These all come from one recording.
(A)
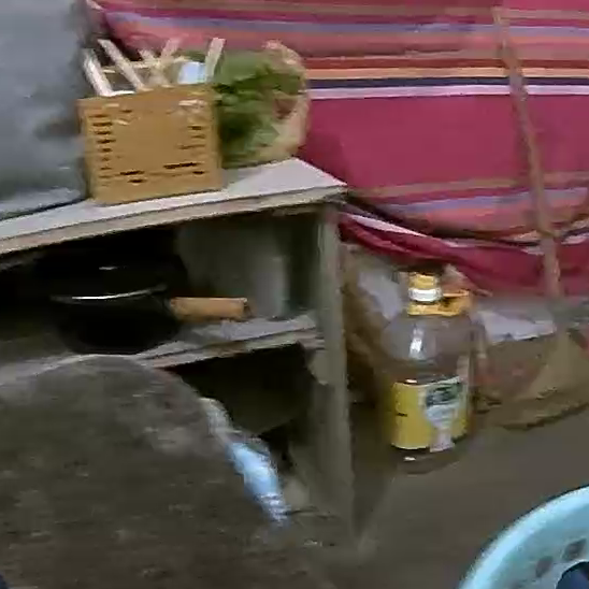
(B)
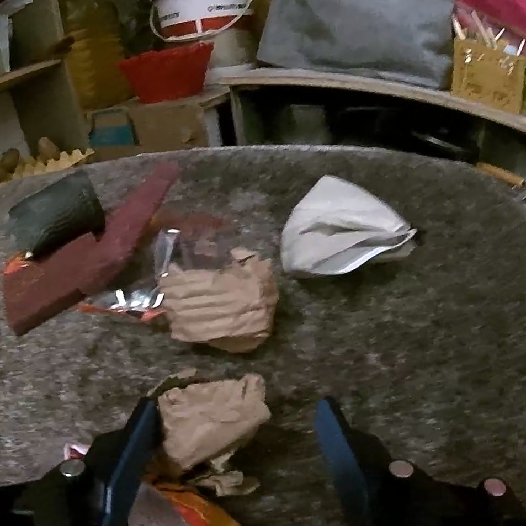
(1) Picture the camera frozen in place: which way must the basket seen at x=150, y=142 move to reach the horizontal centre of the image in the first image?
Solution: right
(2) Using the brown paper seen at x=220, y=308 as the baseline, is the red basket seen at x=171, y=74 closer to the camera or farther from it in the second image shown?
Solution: farther
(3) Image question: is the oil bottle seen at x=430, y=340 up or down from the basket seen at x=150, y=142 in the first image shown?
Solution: down
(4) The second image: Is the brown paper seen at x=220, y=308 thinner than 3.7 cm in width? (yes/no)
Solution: no
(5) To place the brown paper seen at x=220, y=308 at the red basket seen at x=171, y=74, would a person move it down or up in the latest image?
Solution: up
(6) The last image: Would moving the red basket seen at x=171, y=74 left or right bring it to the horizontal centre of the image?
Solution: right
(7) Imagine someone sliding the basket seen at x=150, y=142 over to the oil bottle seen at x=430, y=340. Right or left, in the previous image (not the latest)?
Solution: right
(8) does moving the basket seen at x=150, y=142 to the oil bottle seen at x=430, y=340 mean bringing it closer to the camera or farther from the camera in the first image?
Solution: farther
